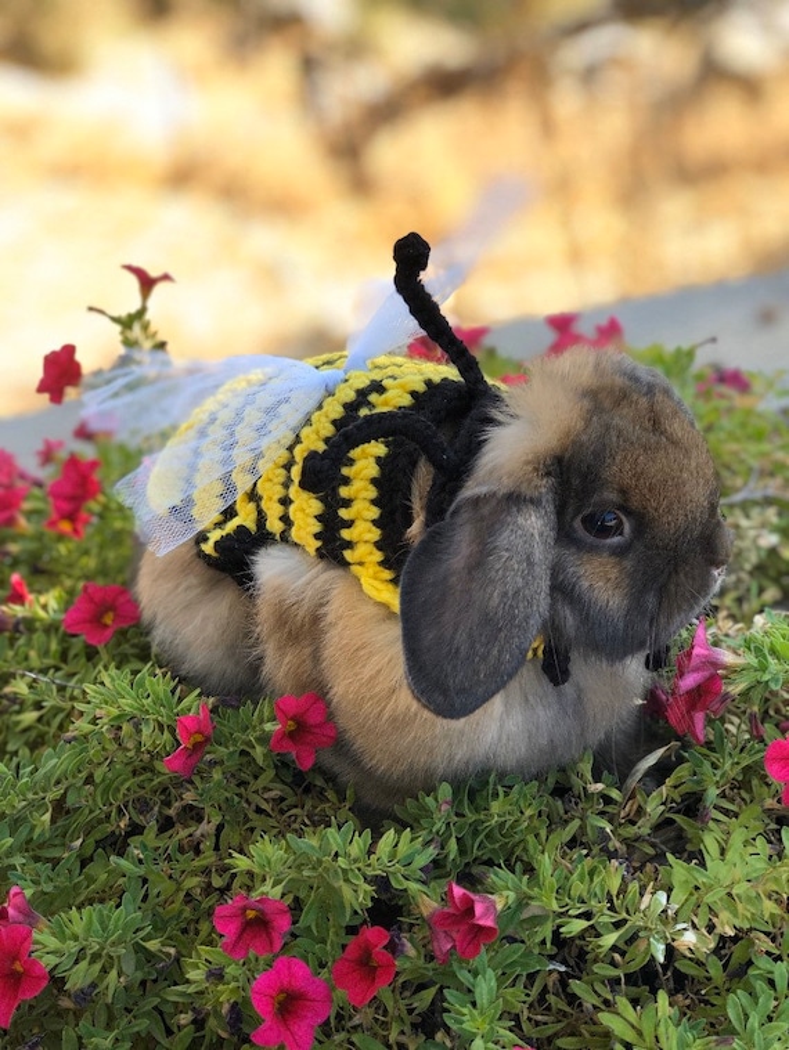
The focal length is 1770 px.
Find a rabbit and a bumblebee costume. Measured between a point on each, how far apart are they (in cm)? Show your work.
Rabbit: at (476, 584), depth: about 66.9 cm
Bumblebee costume: at (356, 482), depth: about 73.1 cm
Difference in the image plane: about 6.2 cm
Depth difference = 73.1 - 66.9 = 6.2 cm
Total distance = sqrt(difference in the image plane^2 + depth difference^2) = sqrt(6.2^2 + 6.2^2) = 8.8 cm
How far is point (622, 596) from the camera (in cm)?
70.6
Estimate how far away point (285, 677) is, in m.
0.780
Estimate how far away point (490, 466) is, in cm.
69.8
